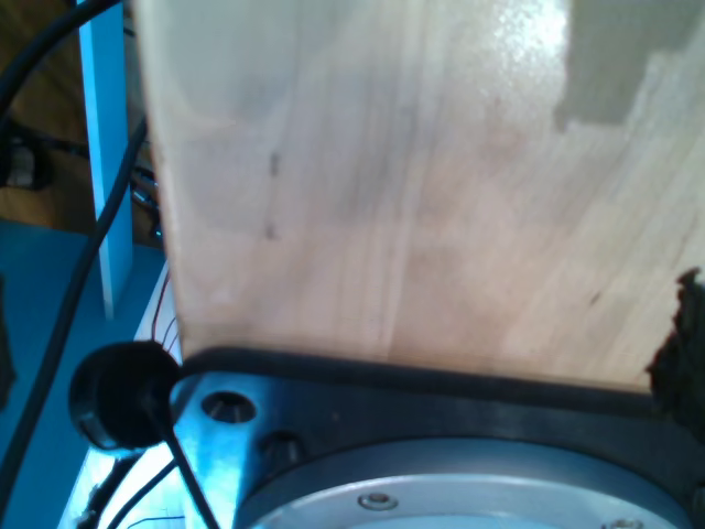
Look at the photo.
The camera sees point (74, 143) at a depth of 120 cm.
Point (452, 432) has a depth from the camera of 14 cm.
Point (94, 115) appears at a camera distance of 107 cm.
